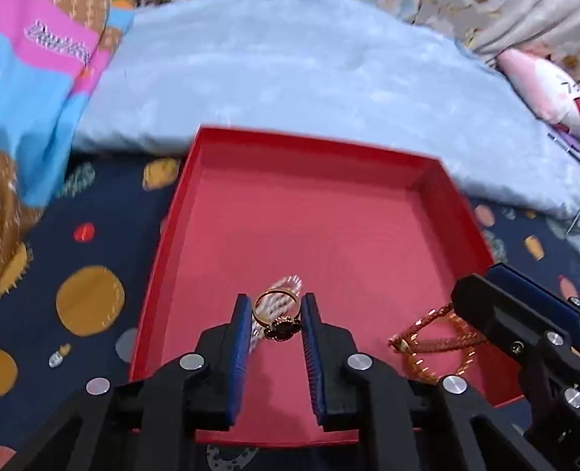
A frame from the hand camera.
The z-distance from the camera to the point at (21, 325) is 6.1 in.
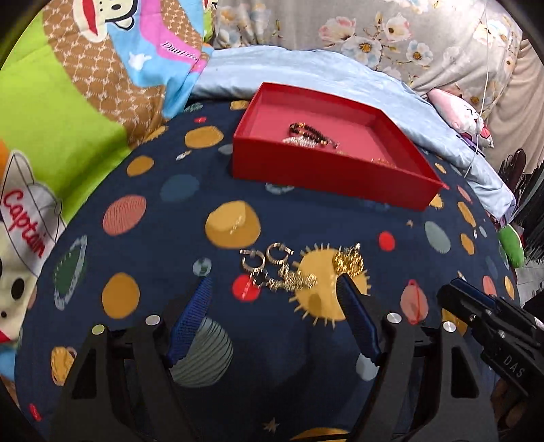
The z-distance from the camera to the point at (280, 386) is 3.9 in.
